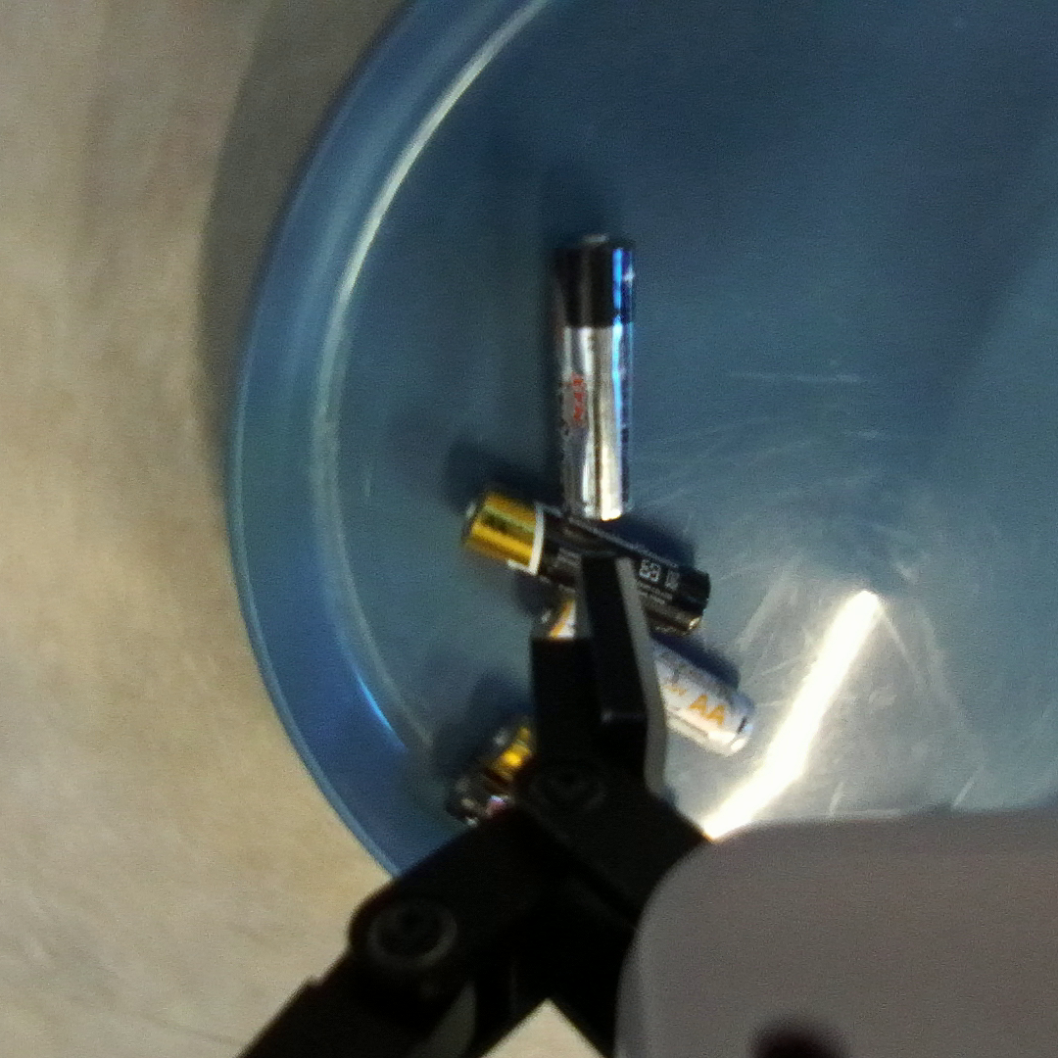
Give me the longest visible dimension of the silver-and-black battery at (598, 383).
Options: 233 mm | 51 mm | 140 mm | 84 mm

51 mm

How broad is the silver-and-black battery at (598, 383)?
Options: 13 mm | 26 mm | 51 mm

13 mm

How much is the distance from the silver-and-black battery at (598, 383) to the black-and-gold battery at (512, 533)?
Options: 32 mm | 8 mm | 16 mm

32 mm

